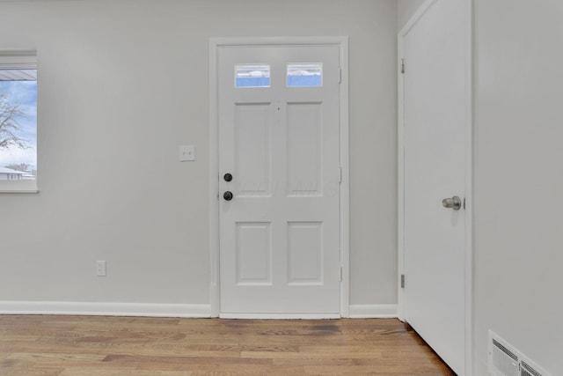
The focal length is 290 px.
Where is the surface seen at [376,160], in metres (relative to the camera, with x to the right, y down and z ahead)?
(0.69, -0.20, 2.08)

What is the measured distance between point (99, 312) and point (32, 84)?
6.07 ft

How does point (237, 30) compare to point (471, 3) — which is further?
point (237, 30)

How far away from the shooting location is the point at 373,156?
2084 mm

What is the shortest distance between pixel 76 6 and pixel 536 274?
3123 mm

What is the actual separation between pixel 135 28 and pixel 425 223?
241 centimetres

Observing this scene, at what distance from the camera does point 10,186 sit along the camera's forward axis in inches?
86.7

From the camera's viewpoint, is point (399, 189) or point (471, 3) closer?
point (471, 3)

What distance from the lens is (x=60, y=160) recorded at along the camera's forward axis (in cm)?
215

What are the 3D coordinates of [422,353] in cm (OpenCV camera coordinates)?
(82, 96, 166)

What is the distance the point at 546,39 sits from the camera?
3.15ft

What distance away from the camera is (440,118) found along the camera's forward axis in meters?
1.55

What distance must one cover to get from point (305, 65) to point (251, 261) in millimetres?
1475

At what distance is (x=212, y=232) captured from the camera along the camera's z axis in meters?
2.10

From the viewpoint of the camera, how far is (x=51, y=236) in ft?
7.09

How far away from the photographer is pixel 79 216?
84.7 inches

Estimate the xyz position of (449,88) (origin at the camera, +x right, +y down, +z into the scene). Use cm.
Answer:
(86, -51, 147)

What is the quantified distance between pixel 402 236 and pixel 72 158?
2478mm

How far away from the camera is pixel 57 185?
2.15 meters

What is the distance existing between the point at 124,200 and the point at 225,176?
0.79 m
